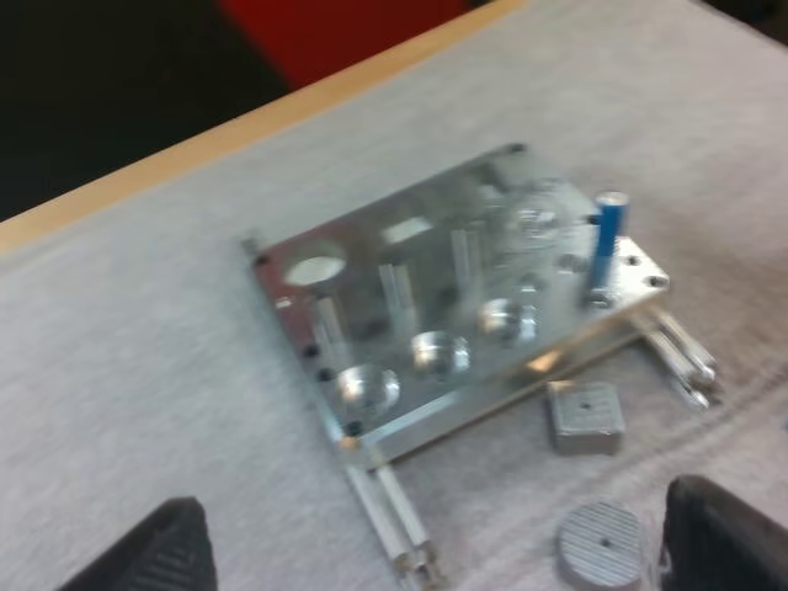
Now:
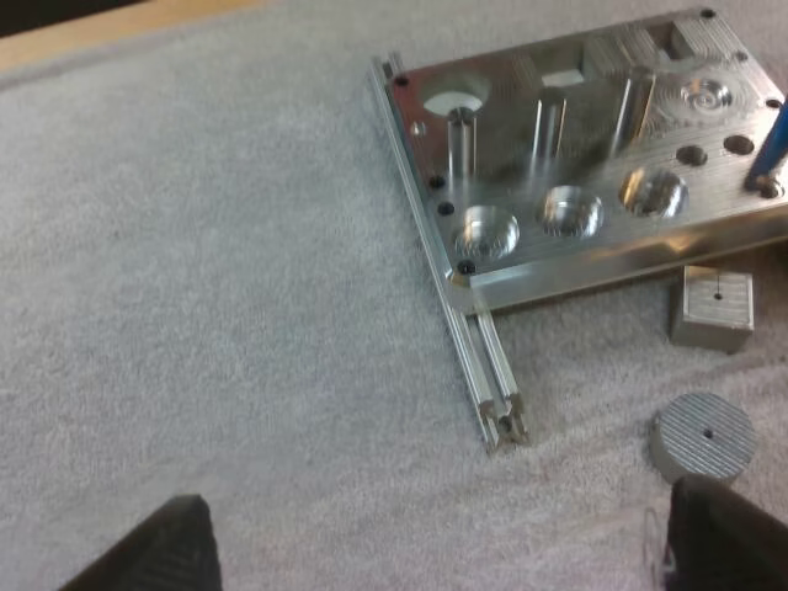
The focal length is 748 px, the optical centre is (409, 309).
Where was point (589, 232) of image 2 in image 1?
[460, 369]
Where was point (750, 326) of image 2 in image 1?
[620, 428]
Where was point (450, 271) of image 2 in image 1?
[340, 435]
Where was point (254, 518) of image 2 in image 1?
out of view
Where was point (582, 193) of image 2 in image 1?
[446, 334]
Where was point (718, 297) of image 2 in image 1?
[586, 406]
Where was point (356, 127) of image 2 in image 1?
[233, 303]
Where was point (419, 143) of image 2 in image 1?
[290, 314]
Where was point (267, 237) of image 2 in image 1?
[163, 430]
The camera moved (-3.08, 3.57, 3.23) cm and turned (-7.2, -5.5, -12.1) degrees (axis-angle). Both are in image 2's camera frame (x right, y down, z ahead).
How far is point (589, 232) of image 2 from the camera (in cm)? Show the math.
Match in image 1: (460, 369)
Lens distortion: small
With the camera's turn undone = (460, 369) rotated by (7.2, 5.5, 12.1) degrees = (528, 293)
Disparity in x = 528 - 589 = -61 px
Pixels from centre = 528 - 409 = 119 px
Depth = (focal length × move right - pixels from centre × move ahead) / disparity = (748 × (-3.08) - 119 × 3.23) / (-61) = (-2303.84 - 384.37) / (-61) = -2688.21 / (-61) = 44.1 cm
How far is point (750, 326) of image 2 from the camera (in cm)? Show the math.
Match in image 1: (620, 428)
Lens distortion: small
With the camera's turn undone = (620, 428) rotated by (7.2, 5.5, 12.1) degrees = (675, 385)
Disparity in x = 675 - 750 = -75 px
Pixels from centre = 675 - 409 = 266 px
Depth = (focal length × move right - pixels from centre × move ahead) / disparity = (748 × (-3.08) - 266 × 3.23) / (-75) = (-2303.84 - 859.18) / (-75) = -3163.02 / (-75) = 42.2 cm
